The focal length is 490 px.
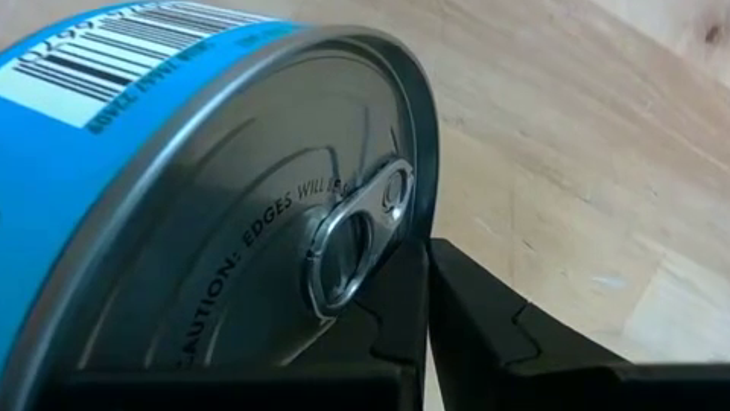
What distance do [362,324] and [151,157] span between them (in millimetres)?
35

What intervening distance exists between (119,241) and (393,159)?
0.066m

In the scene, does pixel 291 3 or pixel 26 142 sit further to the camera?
pixel 291 3

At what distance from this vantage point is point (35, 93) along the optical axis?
0.067m

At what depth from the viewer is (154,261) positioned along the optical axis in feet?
0.246

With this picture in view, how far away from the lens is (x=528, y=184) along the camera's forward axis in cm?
12.2

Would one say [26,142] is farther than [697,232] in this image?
No

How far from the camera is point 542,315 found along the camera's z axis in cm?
7.2

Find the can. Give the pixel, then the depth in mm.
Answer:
(163,218), 74 mm

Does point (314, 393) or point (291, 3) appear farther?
point (291, 3)

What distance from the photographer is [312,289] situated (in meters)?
0.105

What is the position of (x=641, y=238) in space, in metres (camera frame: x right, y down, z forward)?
(0.073, 0.009, 0.127)

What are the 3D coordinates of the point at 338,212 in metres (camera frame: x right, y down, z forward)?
(-0.005, 0.001, 0.105)

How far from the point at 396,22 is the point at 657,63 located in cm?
6.6

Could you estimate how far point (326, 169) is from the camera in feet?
0.328

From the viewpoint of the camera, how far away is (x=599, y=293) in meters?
0.129

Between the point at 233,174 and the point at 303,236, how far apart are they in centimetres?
2.3

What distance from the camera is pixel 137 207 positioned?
63mm
